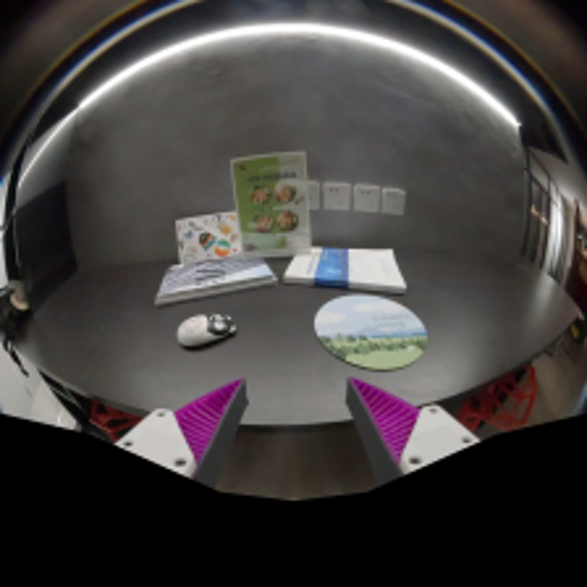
Estimate, in the real 3D scene, the distance from the dark table at [276, 368] to the open booklet at [216, 276]. [centimetres]

Around 34.8 centimetres.

dist the green leaflet at [268, 192] to the spot at [307, 423] in centimetres?

Around 57.9 centimetres.

checking depth order, the spot at [307, 423] or the green leaflet at [268, 192] nearer the camera?

The spot at [307, 423].

